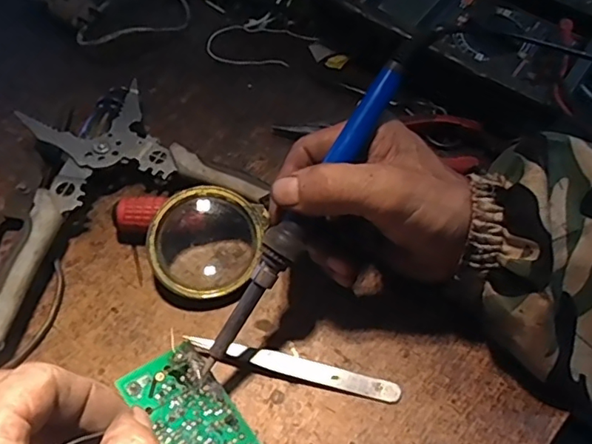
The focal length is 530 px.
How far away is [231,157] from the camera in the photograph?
1.281 ft

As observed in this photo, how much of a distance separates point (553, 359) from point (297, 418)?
136 mm

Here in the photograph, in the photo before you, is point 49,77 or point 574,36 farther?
point 49,77

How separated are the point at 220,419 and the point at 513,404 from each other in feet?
0.508

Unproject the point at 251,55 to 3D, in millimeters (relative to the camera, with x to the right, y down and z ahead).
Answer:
(-37, -142, 443)

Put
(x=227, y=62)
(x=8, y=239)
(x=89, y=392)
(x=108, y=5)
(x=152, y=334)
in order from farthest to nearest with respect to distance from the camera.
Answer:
(x=108, y=5)
(x=227, y=62)
(x=8, y=239)
(x=152, y=334)
(x=89, y=392)

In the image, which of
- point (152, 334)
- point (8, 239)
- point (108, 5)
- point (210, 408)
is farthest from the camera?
point (108, 5)

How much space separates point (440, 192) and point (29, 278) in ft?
0.779

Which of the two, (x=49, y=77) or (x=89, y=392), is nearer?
(x=89, y=392)

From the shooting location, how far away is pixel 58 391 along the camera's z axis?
223 mm

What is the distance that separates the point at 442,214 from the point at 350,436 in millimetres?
126

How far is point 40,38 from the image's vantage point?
479 millimetres

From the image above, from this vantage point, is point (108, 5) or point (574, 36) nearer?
point (574, 36)

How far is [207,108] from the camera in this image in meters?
0.420

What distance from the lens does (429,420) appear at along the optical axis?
0.930 ft

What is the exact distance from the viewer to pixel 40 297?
0.340 meters

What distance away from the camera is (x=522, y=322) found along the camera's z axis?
25.9 centimetres

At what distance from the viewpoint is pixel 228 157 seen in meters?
0.392

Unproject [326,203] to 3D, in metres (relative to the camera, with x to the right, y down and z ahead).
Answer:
(0.015, -0.009, 0.250)

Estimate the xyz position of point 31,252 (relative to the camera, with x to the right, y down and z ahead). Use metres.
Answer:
(-0.153, 0.017, 0.322)

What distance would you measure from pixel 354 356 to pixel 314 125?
0.172m

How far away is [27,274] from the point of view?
31.9 centimetres

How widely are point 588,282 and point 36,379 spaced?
0.256m
